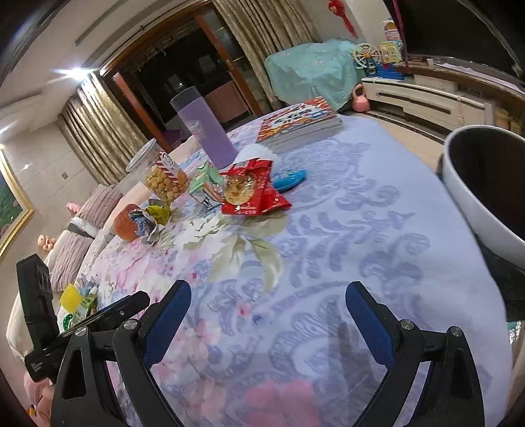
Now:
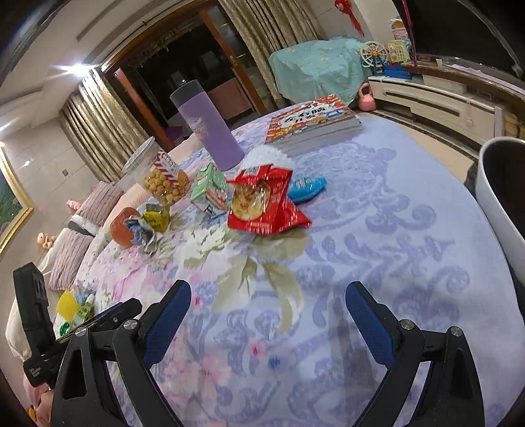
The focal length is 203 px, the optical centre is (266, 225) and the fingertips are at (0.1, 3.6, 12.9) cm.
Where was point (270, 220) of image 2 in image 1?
[256, 204]
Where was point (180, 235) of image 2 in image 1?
[179, 225]
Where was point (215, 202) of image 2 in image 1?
[211, 194]
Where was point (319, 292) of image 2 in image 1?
[295, 259]
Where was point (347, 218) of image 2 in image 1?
[321, 199]
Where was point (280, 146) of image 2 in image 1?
[268, 144]
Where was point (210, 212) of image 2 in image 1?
[207, 203]
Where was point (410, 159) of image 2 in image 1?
[383, 151]
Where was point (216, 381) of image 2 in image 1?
[208, 342]
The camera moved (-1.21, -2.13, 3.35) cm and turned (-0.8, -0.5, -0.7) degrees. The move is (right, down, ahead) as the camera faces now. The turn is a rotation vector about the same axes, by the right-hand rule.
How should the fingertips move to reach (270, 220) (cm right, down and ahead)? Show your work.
Match in image 1: (256, 204)
Lens distortion: small
Without the rotation = (256, 204) rotated by (0.8, 0.5, 0.7) degrees = (258, 201)
Parallax in y = 201 − 220 = -19 px
Pixels from centre = 201 − 225 = -24 px
Depth = (focal length × move down − pixels from centre × move ahead) ÷ parallax = (203 × (-2.13) − (-24) × 3.35) ÷ (-19) = (-432.39 − (-80.4)) ÷ (-19) = -351.99 ÷ (-19) = 18.5 cm
Right of the camera = (x − centre x) × depth ÷ focal length = (270 − 266) × 18.5 ÷ 203 = 0.4 cm
Down from the camera = (y − centre y) × depth ÷ focal length = (220 − 225) × 18.5 ÷ 203 = -0.5 cm
Offset = (right, down, depth) − fingertips = (0.4, -0.5, 18.5) − (0.1, 3.6, 12.9) = (0.3, -4.1, 5.6) cm
Would the fingertips close on that exact spot? no
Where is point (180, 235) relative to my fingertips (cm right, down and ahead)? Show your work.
Match in image 1: (179, 225)
Lens distortion: small
Without the rotation = (179, 225) rotated by (0.8, 0.5, 0.7) degrees = (181, 221)
Parallax in y = 221 − 235 = -14 px
Pixels from centre = 221 − 225 = -4 px
Depth = (focal length × move down − pixels from centre × move ahead) ÷ parallax = (203 × (-2.13) − (-4) × 3.35) ÷ (-14) = (-432.39 − (-13.4)) ÷ (-14) = -418.99 ÷ (-14) = 29.9 cm
Right of the camera ≈ -13.6 cm
Down from the camera ≈ 1.6 cm
Offset = (right, down, depth) − fingertips = (-13.6, 1.6, 29.9) − (0.1, 3.6, 12.9) = (-13.7, -2.0, 17.0) cm
Would the fingertips close on that exact spot? no
